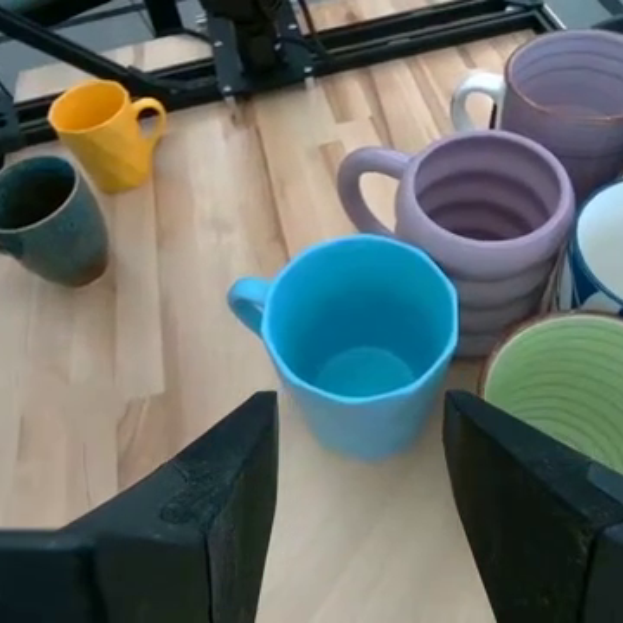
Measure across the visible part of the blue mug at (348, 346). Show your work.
True size ≈ 8.9 cm
Edges: (285, 388), (448, 280)
Size in the image = sqrt((448 - 285)^2 + (388 - 280)^2) = 196 px
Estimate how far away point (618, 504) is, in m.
0.06
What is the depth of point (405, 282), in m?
0.28
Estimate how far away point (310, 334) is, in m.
0.30
